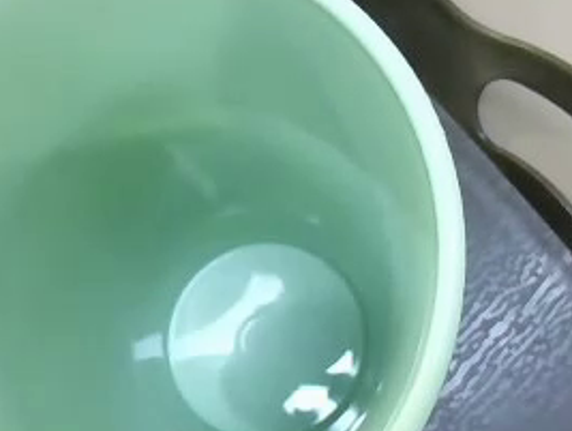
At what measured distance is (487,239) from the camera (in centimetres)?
24.6

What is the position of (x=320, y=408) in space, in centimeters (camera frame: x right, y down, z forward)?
(0.9, 4.7, 18.8)

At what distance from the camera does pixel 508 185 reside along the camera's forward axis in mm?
250

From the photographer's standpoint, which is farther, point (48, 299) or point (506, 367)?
point (506, 367)

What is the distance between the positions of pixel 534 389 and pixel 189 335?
0.379 feet

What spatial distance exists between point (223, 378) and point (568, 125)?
152mm

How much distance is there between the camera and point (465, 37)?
25.7 centimetres

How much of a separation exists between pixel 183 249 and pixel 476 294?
0.350 feet

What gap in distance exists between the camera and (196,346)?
190 millimetres

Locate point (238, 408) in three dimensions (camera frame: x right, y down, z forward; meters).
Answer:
(-0.011, 0.047, 0.187)

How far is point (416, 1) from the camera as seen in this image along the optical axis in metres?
0.26

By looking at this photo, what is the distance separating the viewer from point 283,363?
189 mm

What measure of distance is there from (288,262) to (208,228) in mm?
25

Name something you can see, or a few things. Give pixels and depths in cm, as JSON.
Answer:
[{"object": "dark grained mat", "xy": [562, 412], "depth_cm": 23.4}, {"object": "cup", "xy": [131, 273], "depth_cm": 16.9}]

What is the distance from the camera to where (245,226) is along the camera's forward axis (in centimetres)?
18.2

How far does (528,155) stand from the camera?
10.09 inches
